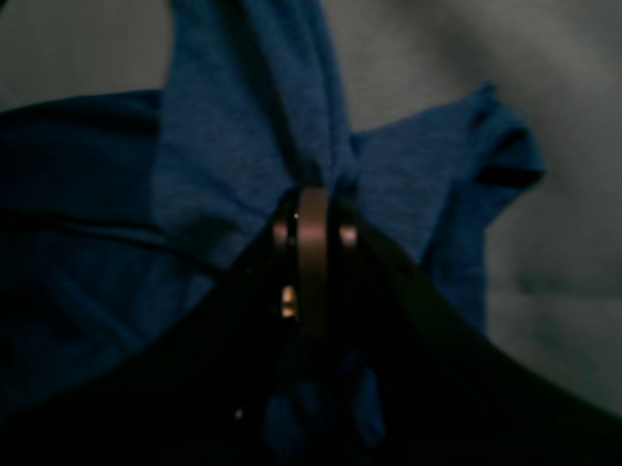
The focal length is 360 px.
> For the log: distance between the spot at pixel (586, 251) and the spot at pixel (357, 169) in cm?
8.7
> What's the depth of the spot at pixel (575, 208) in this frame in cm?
12.1
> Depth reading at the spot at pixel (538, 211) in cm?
12.6
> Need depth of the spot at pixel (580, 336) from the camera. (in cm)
12.3
